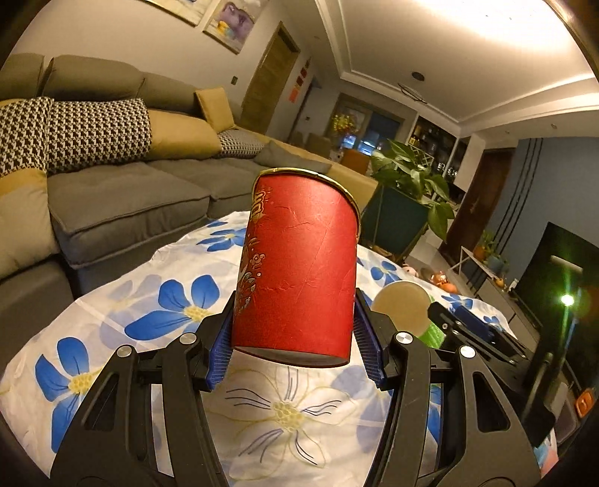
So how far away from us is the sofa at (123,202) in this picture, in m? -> 0.498m
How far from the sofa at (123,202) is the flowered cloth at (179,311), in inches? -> 21.5in
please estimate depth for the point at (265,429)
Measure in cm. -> 10.5cm
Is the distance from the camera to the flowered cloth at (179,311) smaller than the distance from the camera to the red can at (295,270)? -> no
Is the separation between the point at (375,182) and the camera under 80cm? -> no
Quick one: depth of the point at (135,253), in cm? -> 53.1cm
